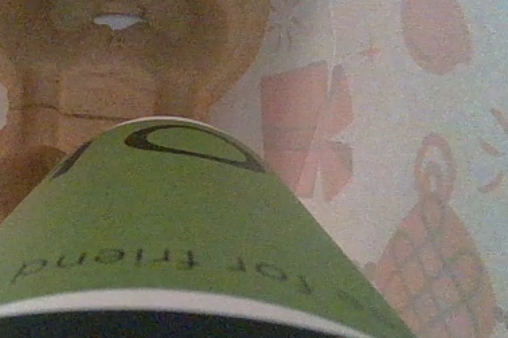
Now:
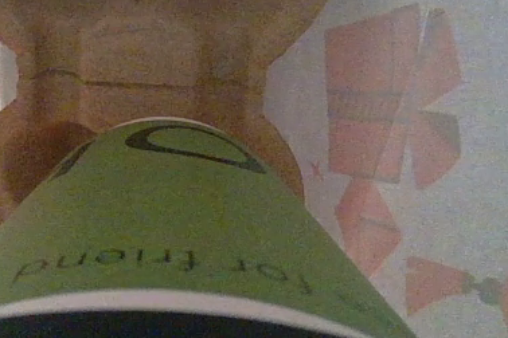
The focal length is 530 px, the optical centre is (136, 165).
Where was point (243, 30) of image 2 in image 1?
[191, 78]
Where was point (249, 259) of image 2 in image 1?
on the gripper
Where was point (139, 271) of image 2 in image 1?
on the gripper
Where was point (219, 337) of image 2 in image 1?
on the gripper
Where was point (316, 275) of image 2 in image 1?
on the gripper
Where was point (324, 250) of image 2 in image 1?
on the gripper
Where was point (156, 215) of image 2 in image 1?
moved
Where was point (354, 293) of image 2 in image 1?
on the gripper
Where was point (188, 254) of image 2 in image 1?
on the gripper
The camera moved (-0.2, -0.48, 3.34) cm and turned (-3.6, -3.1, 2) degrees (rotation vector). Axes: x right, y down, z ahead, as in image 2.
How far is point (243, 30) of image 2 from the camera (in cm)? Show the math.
In image 1: (191, 78)
Lens distortion: small
Without the rotation = (191, 78) rotated by (3.6, 3.1, -2) degrees = (217, 40)
Disparity in x = 217 - 243 = -26 px
Pixels from centre = 217 - 136 = 81 px
Depth = (focal length * move right - pixels from centre * move ahead) / disparity = (530 * (-0.2) - 81 * 3.34) / (-26) = (-106 - 270.54) / (-26) = -376.54 / (-26) = 14.5 cm
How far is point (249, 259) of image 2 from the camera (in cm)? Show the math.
In image 1: it moves with the camera, so can't triangulate
Depth by eye ~ 6.6 cm
